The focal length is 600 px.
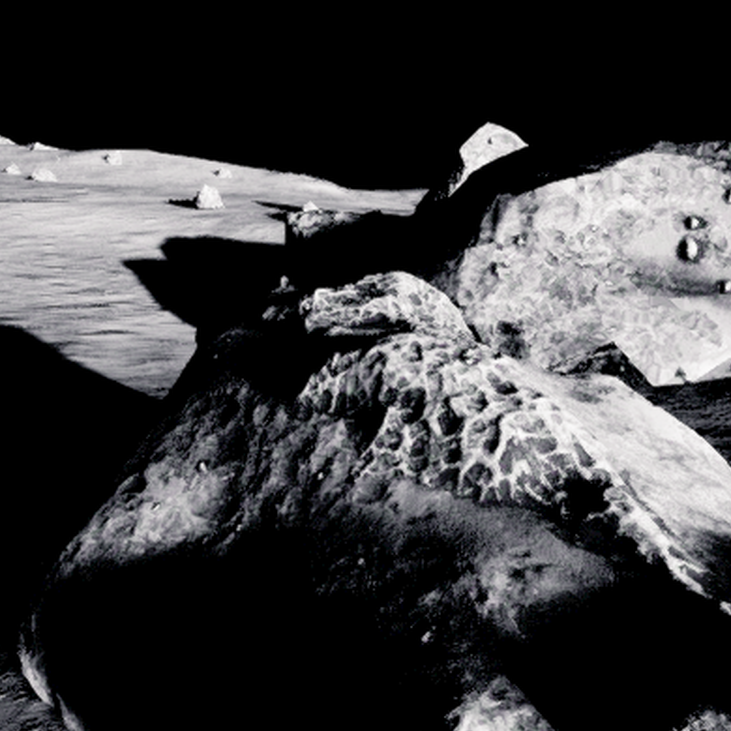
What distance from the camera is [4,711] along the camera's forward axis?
12.0 feet

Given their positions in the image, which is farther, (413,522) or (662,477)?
(662,477)

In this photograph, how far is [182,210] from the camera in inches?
1706

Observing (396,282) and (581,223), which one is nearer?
(396,282)

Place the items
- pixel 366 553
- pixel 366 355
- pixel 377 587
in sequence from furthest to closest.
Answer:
1. pixel 366 355
2. pixel 366 553
3. pixel 377 587

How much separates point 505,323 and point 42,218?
35.9 metres

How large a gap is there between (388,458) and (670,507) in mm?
1415

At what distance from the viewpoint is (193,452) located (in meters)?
4.13

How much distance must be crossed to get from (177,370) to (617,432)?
48.1ft

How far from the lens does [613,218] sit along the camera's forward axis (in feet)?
45.6

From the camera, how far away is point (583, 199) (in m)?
13.9

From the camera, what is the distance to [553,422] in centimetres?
326

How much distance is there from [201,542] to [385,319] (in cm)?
224

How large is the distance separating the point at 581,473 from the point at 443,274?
12.3 m

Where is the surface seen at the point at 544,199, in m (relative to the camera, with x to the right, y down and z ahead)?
(4.02, -3.84, 14.16)

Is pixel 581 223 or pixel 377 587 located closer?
pixel 377 587

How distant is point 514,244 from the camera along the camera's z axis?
1449 centimetres

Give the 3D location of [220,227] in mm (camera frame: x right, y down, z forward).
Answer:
(-9987, -9430, 39554)

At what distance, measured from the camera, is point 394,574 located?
2816 mm

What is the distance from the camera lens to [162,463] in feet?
13.6

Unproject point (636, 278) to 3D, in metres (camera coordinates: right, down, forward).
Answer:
(5.87, -1.96, 13.93)

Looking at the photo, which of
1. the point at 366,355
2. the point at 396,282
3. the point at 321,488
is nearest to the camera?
the point at 321,488

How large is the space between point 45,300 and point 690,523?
2614 cm
